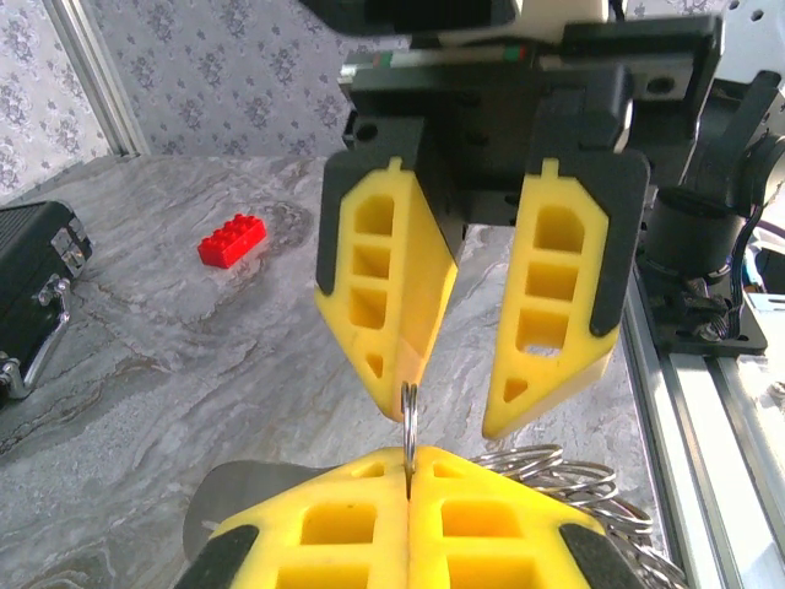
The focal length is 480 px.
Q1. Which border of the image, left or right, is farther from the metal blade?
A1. right

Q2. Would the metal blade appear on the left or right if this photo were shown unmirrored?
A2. left

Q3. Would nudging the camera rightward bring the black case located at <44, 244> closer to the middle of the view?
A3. no

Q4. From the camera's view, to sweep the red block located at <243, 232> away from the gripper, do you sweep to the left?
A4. yes

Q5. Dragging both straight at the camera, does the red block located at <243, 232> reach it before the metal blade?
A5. no

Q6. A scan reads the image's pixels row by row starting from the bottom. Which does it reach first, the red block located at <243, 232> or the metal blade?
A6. the metal blade

